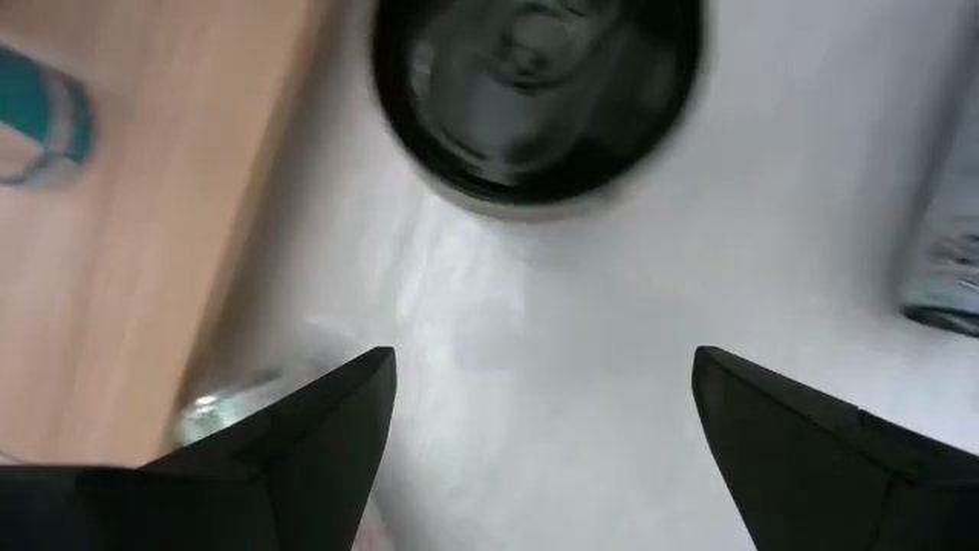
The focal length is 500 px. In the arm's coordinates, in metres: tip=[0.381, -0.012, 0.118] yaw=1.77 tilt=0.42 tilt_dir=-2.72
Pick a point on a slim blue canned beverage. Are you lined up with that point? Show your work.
Slim blue canned beverage: at (46, 115)
Going straight down, the gripper lands at: (542, 338)
Error right in the image ≈ -0.189 m
Error up in the image ≈ 0.087 m
Image right, in the arm's axes = (cos(yaw), sin(yaw)) = (cos(1.77), sin(1.77)) = (-0.198, 0.980)
Image up, in the arm's axes = (-sin(yaw), cos(yaw)) = (-0.980, -0.198)
Move = error right · image right + error up · image up = -0.189 · (-0.198, 0.980) + 0.087 · (-0.980, -0.198) = (-0.048, -0.202) m
Target = tip + move = (0.381, -0.012) + (-0.048, -0.202) = (0.333, -0.214) m
Distance to move = √((-0.048)² + (-0.202)²) = 0.208 m
Lined up (within 0.02 m)? 0.208 ≥ 0.02, so no
